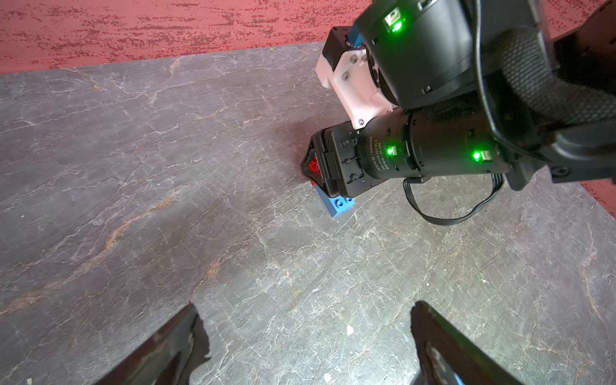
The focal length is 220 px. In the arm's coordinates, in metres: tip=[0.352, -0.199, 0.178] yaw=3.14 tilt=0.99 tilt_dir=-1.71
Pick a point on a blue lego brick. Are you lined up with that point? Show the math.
Blue lego brick: at (337, 205)
Going straight down, the gripper lands at: (274, 317)
Gap right in the picture: about 0.072 m
Gap up in the picture: about 0.121 m
Picture right, in the arm's axes = (cos(yaw), sin(yaw)) = (cos(3.14), sin(3.14)) = (-1.000, 0.002)
Picture up, in the arm's axes = (-sin(yaw), cos(yaw)) = (-0.002, -1.000)
Move = gap right * picture right + gap up * picture up = 0.072 * (-1.000, 0.002) + 0.121 * (-0.002, -1.000) = (-0.072, -0.121) m
Goal = tip + move = (0.352, -0.199) + (-0.072, -0.121) = (0.280, -0.320) m
Length of the move = sqrt((-0.072)^2 + (-0.121)^2) = 0.141 m
Lined up (within 0.02 m)? 0.141 >= 0.02, so no
